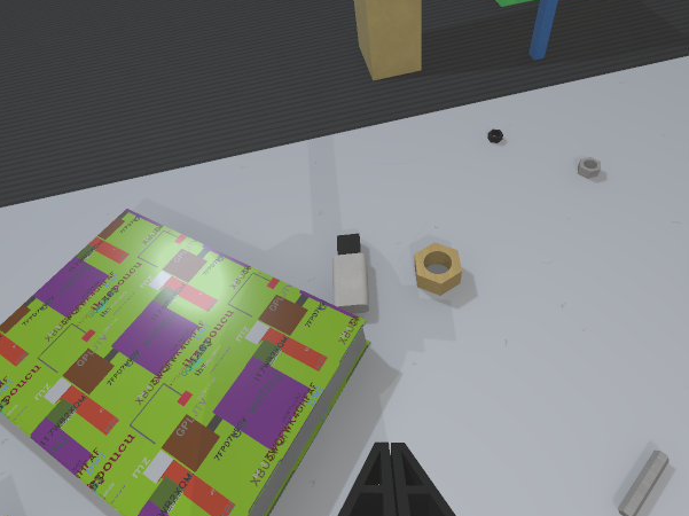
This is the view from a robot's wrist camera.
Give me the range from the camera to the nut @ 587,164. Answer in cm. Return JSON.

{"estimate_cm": 30.9}

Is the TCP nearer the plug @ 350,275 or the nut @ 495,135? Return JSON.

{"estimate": "plug"}

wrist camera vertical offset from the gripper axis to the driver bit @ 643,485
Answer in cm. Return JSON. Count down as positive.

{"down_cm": 4.6}

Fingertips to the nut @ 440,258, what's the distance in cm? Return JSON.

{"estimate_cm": 14.8}

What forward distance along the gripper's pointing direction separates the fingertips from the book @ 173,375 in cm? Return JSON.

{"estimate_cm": 7.9}

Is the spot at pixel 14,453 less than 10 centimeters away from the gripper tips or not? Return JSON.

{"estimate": false}

